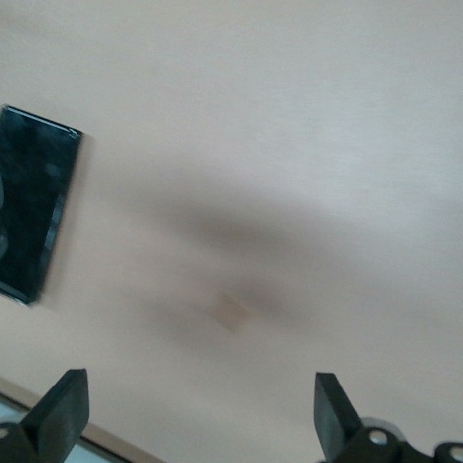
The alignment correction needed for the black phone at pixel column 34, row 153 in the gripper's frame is 15.1 cm left and 11.3 cm up.
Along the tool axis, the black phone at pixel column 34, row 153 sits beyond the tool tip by 17.2 cm.
